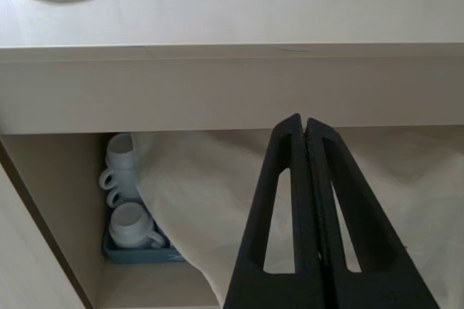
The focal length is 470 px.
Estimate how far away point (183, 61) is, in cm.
40.5
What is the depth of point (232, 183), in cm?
71.7
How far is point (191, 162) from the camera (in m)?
0.717
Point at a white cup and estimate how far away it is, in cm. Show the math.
Pixel: (131, 228)
Opposite edges: (117, 207), (144, 249)
Size in pixels = √((144 - 117)² + (249 - 207)²) = 50 px
True size ≈ 8.3 cm
Distance = focal length · true size / size in pixels = 470 · 8.3 / 50 = 78.0 cm
